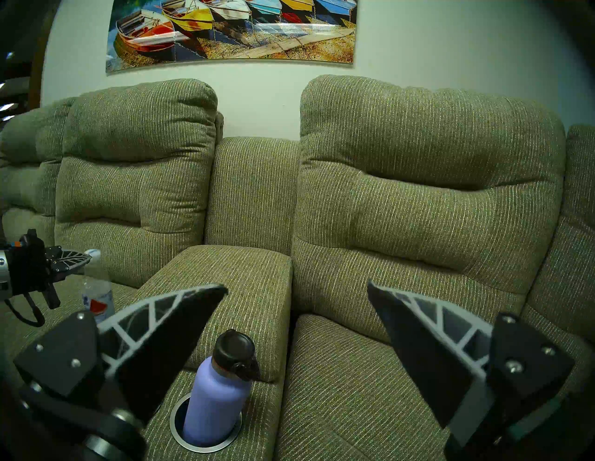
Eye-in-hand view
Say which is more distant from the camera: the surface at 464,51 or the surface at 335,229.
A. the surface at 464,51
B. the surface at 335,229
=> A
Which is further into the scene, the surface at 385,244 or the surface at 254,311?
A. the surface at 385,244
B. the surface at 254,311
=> A
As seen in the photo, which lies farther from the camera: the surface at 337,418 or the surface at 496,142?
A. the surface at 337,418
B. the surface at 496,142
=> B
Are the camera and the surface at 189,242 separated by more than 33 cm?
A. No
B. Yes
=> B
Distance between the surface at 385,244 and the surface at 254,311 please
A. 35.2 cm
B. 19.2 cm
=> A
